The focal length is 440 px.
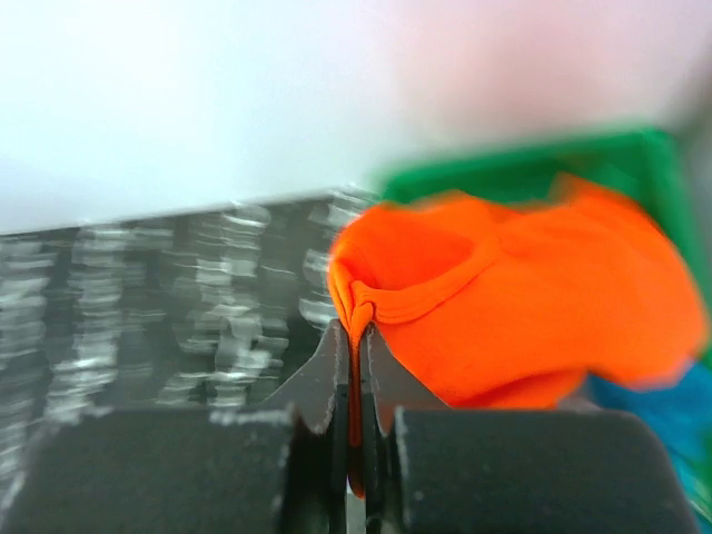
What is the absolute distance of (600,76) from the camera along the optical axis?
30.8cm

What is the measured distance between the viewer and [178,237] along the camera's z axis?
532 millimetres

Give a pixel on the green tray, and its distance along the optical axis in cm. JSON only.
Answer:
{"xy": [624, 156], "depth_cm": 37.9}

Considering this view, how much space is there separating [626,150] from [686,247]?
10.3 centimetres

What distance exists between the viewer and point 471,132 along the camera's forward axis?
0.38 meters

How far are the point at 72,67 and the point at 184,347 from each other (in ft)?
0.99

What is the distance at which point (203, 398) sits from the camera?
1.556ft

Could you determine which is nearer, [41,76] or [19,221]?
[41,76]

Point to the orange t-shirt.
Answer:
[535, 302]

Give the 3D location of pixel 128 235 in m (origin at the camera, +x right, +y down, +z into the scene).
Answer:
(-0.298, -0.047, 0.556)

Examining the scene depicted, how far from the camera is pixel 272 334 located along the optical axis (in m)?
0.47

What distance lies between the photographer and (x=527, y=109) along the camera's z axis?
34.8 cm

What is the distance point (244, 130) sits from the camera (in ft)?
1.23

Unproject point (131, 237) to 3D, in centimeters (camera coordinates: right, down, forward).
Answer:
(-29.2, -4.4, 55.3)

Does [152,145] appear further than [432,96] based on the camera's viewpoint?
Yes

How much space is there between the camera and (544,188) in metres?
0.41

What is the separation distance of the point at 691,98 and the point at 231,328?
461mm

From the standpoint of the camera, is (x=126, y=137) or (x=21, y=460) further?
(x=21, y=460)

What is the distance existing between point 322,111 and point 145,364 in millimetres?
359
